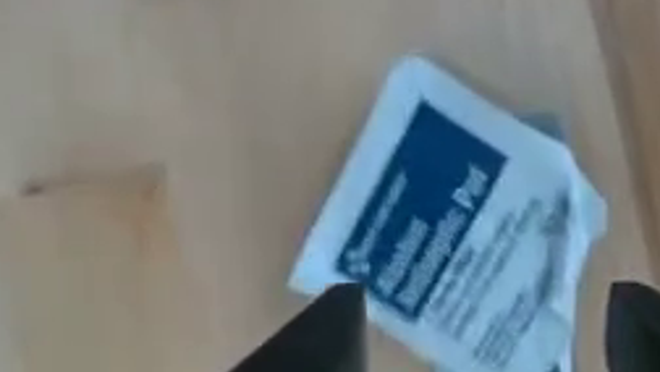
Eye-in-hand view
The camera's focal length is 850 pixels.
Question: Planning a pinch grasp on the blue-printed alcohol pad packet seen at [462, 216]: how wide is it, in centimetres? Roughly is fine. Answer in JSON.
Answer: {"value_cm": 5}

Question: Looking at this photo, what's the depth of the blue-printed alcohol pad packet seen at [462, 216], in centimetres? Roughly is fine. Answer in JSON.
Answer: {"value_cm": 17}

